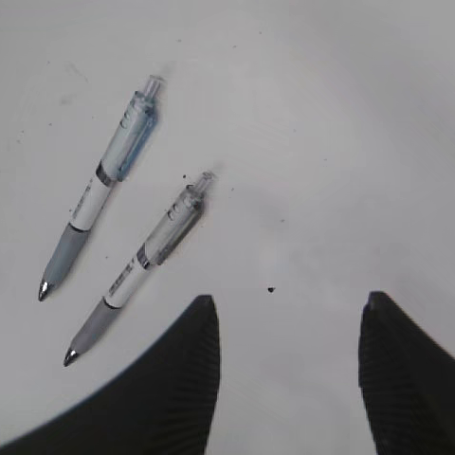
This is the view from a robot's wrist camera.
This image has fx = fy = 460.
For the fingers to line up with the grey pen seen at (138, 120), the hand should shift 8 centimetres left.
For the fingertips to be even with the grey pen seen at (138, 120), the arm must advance 15 centimetres.
